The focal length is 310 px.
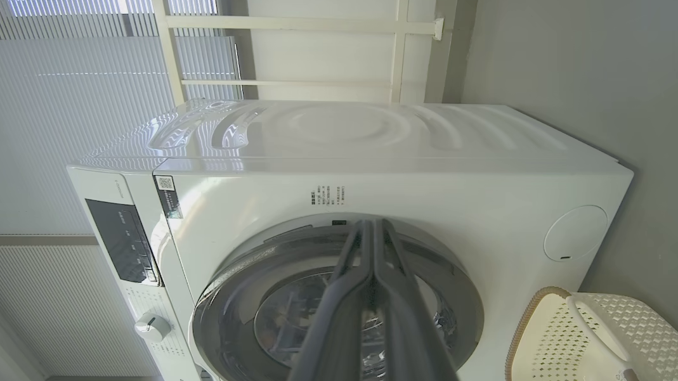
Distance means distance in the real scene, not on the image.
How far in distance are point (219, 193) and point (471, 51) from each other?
916 mm

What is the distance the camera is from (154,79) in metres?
1.181

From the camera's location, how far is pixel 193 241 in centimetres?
40.5

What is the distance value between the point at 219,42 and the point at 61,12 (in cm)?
57.9

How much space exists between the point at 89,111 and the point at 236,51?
65.7 centimetres

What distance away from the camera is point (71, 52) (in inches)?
44.90

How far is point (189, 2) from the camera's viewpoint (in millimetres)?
1001

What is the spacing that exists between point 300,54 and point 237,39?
8.44 inches

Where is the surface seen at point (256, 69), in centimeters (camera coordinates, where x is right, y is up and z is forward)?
(-29.0, 42.6, 109.9)

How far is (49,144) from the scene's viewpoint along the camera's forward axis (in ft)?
4.263

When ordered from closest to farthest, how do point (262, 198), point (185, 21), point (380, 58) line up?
point (262, 198)
point (185, 21)
point (380, 58)

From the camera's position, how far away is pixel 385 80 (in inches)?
43.32

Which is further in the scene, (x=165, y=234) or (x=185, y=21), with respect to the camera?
(x=185, y=21)

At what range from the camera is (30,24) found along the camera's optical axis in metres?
1.092

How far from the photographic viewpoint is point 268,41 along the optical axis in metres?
1.053

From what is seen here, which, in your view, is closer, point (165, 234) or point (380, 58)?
point (165, 234)

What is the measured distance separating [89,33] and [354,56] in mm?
944

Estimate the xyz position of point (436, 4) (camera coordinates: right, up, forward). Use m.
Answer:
(0.338, 0.651, 1.035)

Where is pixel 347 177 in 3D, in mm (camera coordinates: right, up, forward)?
(10, 15, 376)

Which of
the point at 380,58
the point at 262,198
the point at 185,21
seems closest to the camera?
the point at 262,198

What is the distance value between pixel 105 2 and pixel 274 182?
3.892 ft

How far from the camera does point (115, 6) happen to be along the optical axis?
1068 millimetres
